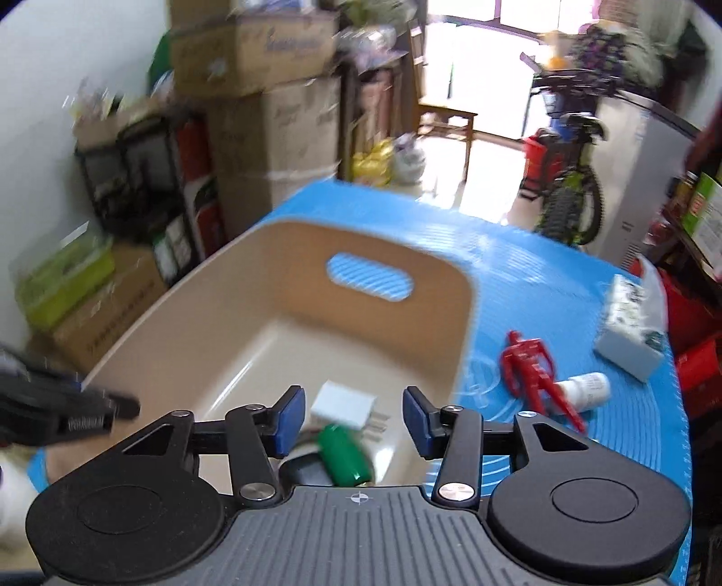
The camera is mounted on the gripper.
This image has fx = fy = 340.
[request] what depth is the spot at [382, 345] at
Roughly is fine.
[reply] The camera is separated from the spot at [382, 345] by 0.33m.
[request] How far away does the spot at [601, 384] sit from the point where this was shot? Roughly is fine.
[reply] The range from the camera to the spot at [601, 384] is 0.27m.
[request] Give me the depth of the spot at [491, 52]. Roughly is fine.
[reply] Measured from the camera, the spot at [491, 52] is 2.02m away.
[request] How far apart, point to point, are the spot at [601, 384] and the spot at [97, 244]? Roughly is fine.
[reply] The distance separating the spot at [601, 384] and the spot at [97, 244] is roughly 1.08m.
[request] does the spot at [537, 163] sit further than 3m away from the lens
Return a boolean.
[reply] False
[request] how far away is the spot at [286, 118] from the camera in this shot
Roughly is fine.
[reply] The distance from the camera to the spot at [286, 118] is 0.82m.
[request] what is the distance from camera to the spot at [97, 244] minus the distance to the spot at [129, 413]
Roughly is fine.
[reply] From the viewpoint, the spot at [97, 244] is farther than the spot at [129, 413] by approximately 0.50m.
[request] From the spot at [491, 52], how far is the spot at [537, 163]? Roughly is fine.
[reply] The 3D distance between the spot at [491, 52] and the spot at [537, 163] comes to 1.33m.
